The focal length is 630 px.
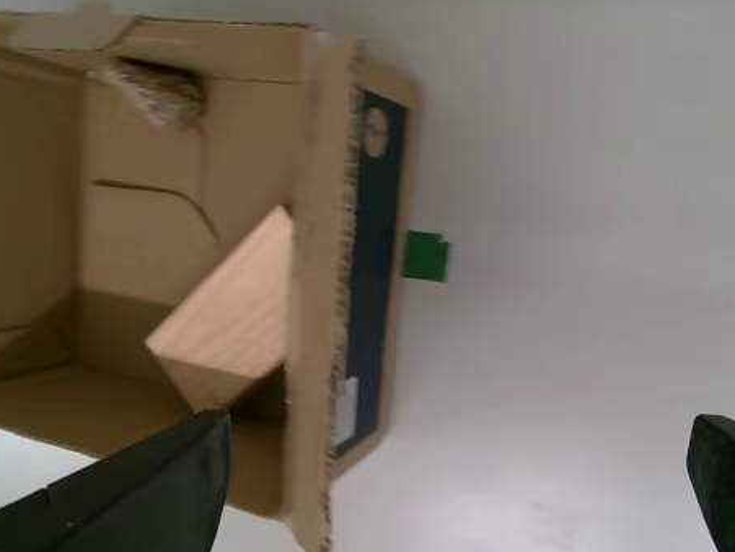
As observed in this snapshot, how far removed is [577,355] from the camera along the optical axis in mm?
321

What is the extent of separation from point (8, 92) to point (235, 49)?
0.16m

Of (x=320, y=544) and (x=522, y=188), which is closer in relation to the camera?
(x=320, y=544)

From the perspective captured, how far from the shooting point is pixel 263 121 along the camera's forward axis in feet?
1.24

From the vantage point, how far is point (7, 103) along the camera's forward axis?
0.38 m

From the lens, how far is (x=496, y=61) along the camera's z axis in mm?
329

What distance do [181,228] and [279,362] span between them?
11.7 cm

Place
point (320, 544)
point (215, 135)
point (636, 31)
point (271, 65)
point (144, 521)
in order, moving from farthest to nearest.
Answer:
point (215, 135) > point (271, 65) > point (636, 31) > point (320, 544) > point (144, 521)

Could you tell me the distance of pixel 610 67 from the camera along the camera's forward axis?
0.31 metres

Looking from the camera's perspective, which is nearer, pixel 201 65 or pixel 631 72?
pixel 631 72

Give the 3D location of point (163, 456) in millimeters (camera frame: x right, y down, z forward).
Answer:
(-27, 24, 83)

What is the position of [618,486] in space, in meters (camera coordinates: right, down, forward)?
(0.130, 0.109, 0.317)

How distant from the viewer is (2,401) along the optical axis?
0.36m

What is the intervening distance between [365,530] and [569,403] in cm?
14.9

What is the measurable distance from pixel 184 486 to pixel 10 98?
14.66 inches

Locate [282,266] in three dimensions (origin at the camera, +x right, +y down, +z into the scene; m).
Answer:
(-0.043, -0.004, 0.328)

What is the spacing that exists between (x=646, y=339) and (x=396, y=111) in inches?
6.59

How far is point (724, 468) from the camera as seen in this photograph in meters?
0.09

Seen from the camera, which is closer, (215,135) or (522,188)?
(522,188)

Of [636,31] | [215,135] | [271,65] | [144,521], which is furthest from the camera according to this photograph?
[215,135]

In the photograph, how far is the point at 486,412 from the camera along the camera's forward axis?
1.125 ft

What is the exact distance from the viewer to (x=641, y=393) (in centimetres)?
31.0

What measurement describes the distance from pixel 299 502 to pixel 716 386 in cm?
20.8
